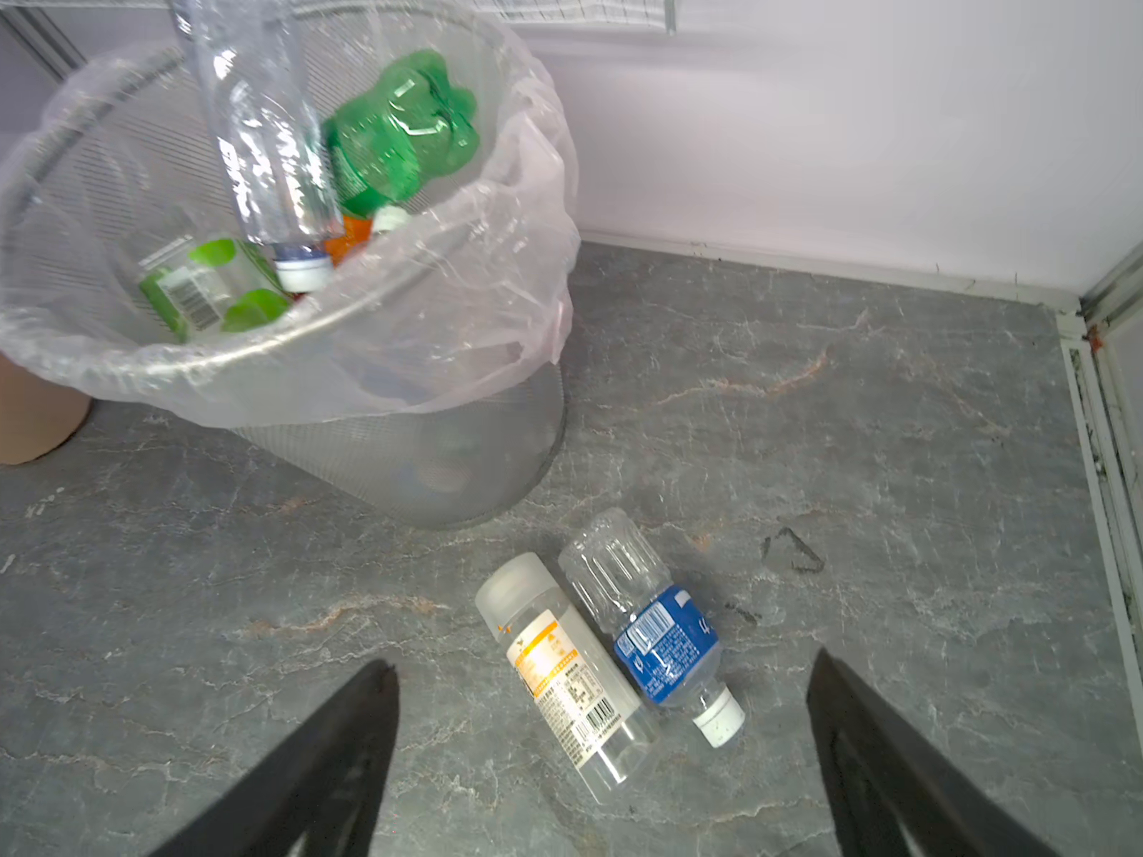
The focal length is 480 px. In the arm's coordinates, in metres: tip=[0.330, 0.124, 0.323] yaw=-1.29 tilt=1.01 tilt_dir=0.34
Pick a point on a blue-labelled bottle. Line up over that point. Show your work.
Blue-labelled bottle: at (669, 647)
Going straight down, the gripper lands at: (631, 708)
Offset right in the picture ~ 0.026 m
Offset up in the picture ~ 0.033 m
Picture right, in the arm's axes = (cos(yaw), sin(yaw)) = (cos(-1.29), sin(-1.29)) = (0.277, -0.961)
Picture up, in the arm's axes = (-sin(yaw), cos(yaw)) = (0.961, 0.277)
Move = offset right * picture right + offset up * picture up = 0.026 * (0.277, -0.961) + 0.033 * (0.961, 0.277) = (0.039, -0.016) m
Target = tip + move = (0.330, 0.124) + (0.039, -0.016) = (0.369, 0.108) m
Length of the move = sqrt(0.039**2 + (-0.016)**2) = 0.042 m
Lined up to begin with (within 0.02 m)? 0.042 >= 0.02, so no
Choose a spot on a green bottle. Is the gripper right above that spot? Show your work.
Green bottle: at (403, 138)
Going straight down, the gripper lands at: (631, 708)
Offset right in the picture ~ -0.127 m
Offset up in the picture ~ 0.288 m
Picture right, in the arm's axes = (cos(yaw), sin(yaw)) = (cos(-1.29), sin(-1.29)) = (0.277, -0.961)
Picture up, in the arm's axes = (-sin(yaw), cos(yaw)) = (0.961, 0.277)
Move = offset right * picture right + offset up * picture up = -0.127 * (0.277, -0.961) + 0.288 * (0.961, 0.277) = (0.242, 0.202) m
Target = tip + move = (0.330, 0.124) + (0.242, 0.202) = (0.572, 0.326) m
Length of the move = sqrt(0.242**2 + 0.202**2) = 0.315 m
Lined up (within 0.02 m)? 0.315 >= 0.02, so no
